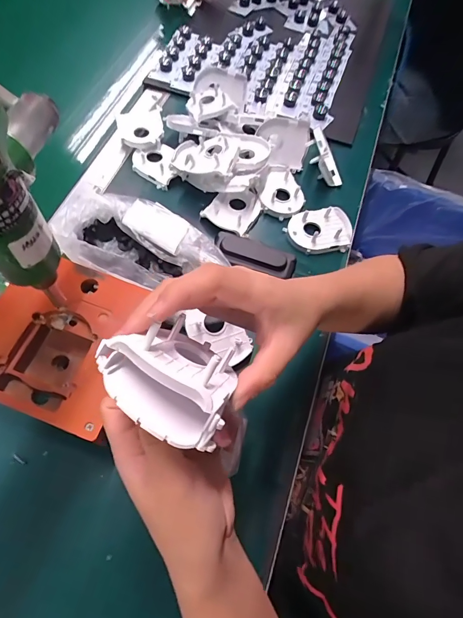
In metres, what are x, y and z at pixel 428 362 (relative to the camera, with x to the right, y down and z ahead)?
(0.137, 0.037, 0.257)

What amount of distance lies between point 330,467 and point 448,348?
0.120 m

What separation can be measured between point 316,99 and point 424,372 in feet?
1.677

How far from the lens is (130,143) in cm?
51.0

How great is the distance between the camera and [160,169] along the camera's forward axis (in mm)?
495

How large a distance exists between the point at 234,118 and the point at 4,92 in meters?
0.364

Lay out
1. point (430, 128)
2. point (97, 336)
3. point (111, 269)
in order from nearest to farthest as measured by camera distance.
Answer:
point (97, 336) → point (111, 269) → point (430, 128)

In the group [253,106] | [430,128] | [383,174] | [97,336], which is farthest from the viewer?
[430,128]

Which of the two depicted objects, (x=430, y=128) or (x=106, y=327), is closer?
(x=106, y=327)

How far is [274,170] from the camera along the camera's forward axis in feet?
1.732

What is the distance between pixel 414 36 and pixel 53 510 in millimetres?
1009

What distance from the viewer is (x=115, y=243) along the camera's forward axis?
45.7 centimetres

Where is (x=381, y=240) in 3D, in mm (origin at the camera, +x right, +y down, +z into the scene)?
(341, -157, 848)

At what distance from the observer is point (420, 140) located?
3.245 feet

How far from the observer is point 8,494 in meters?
0.321

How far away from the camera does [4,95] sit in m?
0.228

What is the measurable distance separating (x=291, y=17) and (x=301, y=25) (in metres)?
0.025

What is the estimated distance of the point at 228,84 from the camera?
1.771 ft

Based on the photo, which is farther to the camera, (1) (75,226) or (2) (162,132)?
(2) (162,132)

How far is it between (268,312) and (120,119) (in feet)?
1.513

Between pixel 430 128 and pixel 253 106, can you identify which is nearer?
pixel 253 106

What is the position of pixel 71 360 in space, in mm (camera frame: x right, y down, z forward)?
(-164, 53, 348)

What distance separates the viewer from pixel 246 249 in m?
0.449
